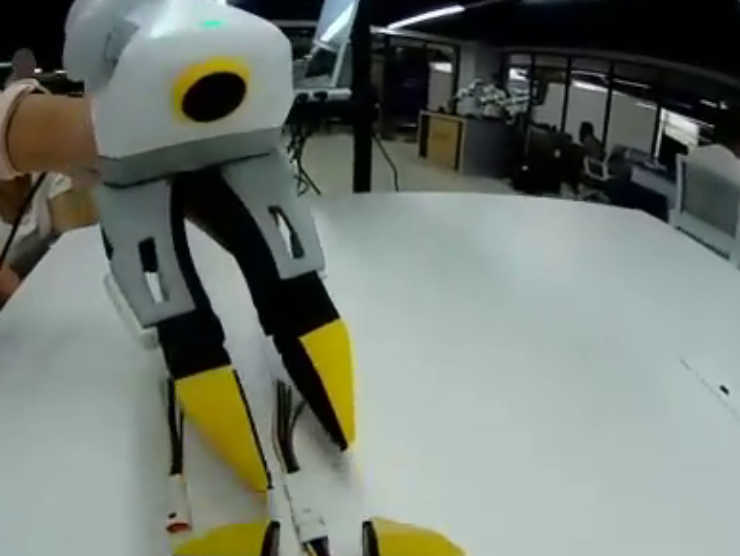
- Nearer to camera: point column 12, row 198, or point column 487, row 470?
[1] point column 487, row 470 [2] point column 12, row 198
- 1
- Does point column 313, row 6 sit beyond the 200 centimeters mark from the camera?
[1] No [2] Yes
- 2
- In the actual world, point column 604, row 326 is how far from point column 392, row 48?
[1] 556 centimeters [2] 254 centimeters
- 1
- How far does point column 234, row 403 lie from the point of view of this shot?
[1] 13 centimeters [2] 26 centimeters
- 1
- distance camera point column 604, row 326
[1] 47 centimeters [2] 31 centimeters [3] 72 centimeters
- 2
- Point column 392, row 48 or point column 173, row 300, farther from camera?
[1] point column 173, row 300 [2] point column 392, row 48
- 2
